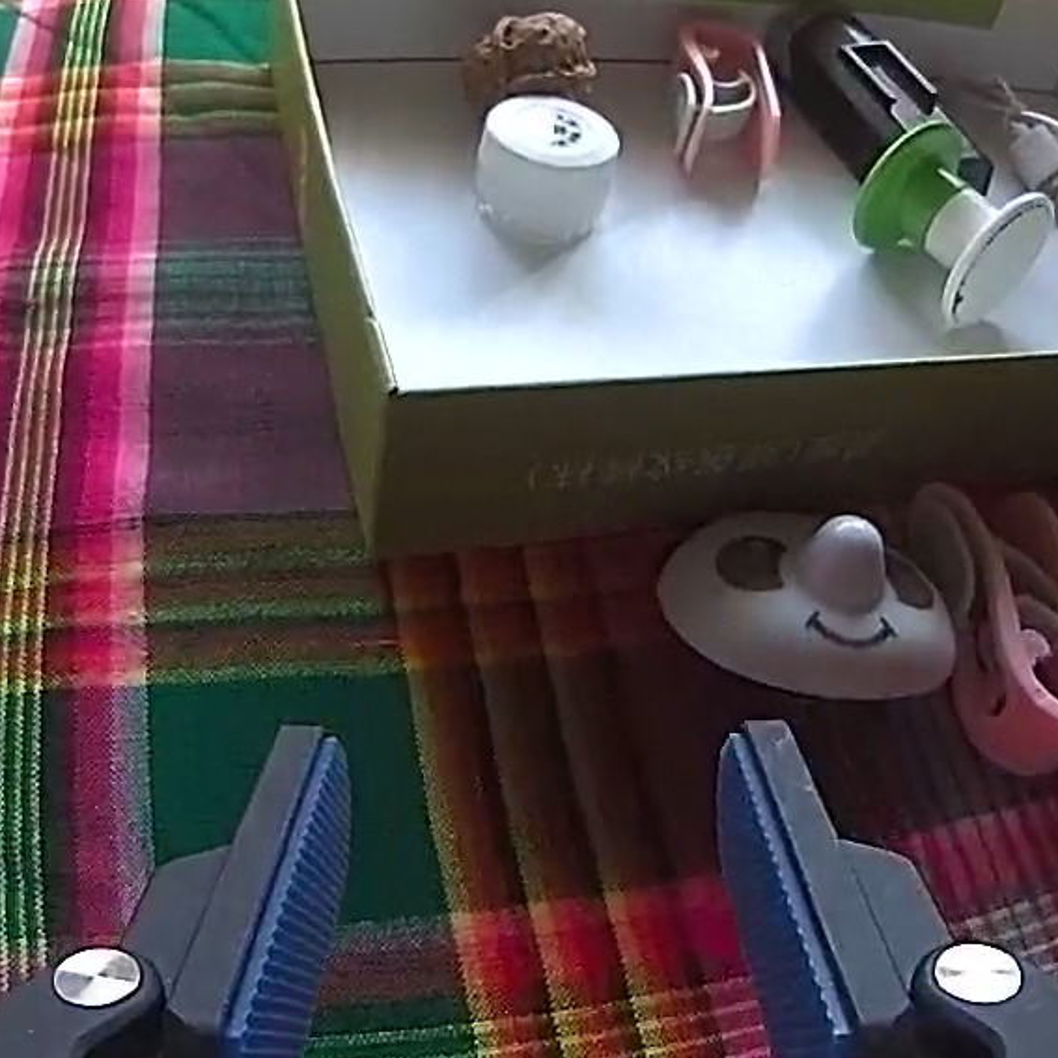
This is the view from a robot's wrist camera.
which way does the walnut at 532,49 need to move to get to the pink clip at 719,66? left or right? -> Right
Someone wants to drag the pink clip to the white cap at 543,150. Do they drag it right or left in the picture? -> Left
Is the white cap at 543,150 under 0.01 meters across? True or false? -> False
